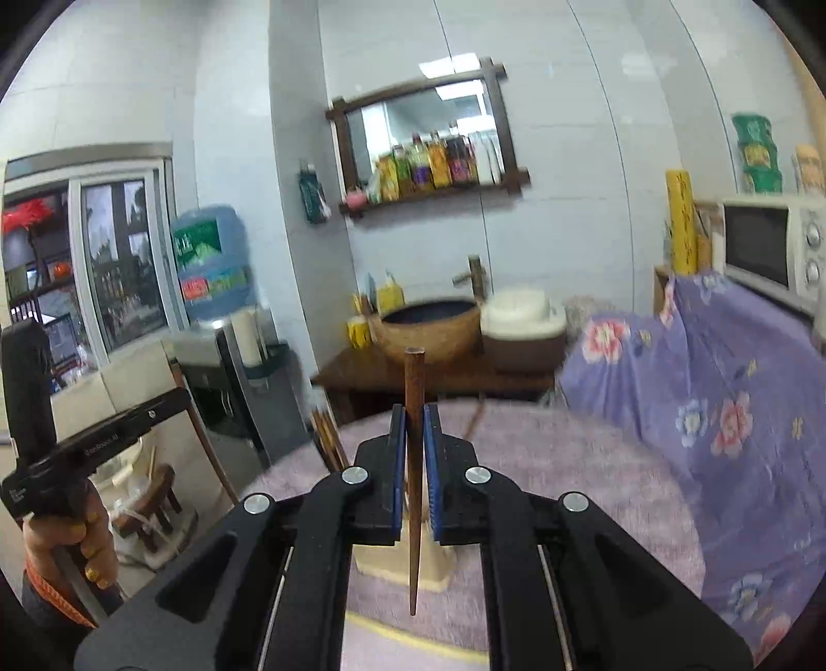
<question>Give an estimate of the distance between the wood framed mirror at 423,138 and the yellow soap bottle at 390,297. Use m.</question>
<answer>approx. 0.673 meters</answer>
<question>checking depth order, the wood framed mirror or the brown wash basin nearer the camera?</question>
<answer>the brown wash basin</answer>
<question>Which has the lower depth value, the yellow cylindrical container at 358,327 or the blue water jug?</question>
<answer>the blue water jug</answer>
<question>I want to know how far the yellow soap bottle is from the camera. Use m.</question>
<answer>approx. 1.308 meters</answer>
